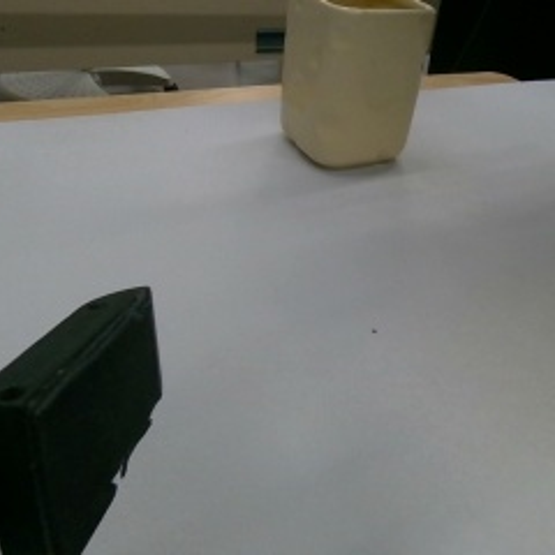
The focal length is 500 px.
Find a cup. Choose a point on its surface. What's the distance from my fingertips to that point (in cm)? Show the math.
Where the fingertips would meet: at (366, 311), depth ≈ 11.4 cm
Cup: at (357, 77), depth ≈ 32.3 cm
Forward = object depth − fingertip depth = 32.3 − 11.4 = 20.9 cm
Right of the fingertips ≈ 1.2 cm
Down from the fingertips ≈ -13.7 cm
Total distance = √(forward² + right² + down²) = √(20.9² + 1.2² + (-13.7)²) = 25.0 cm
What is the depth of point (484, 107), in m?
0.523
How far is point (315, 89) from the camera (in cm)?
33.4
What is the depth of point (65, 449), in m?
0.065
